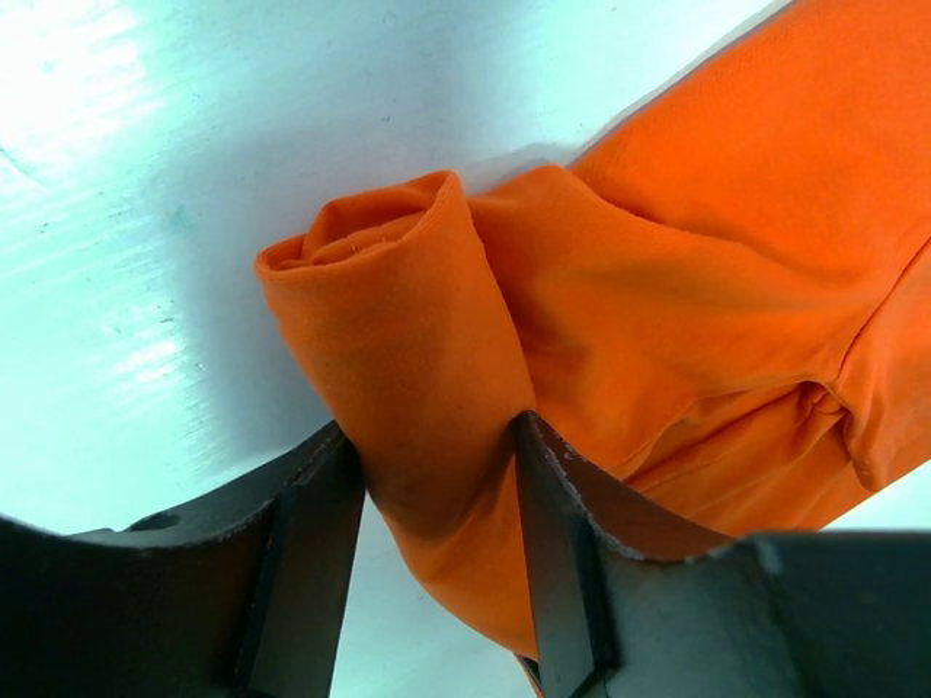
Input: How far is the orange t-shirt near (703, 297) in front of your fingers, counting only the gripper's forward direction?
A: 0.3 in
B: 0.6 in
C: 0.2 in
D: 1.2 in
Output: D
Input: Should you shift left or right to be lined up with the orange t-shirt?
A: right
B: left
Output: A
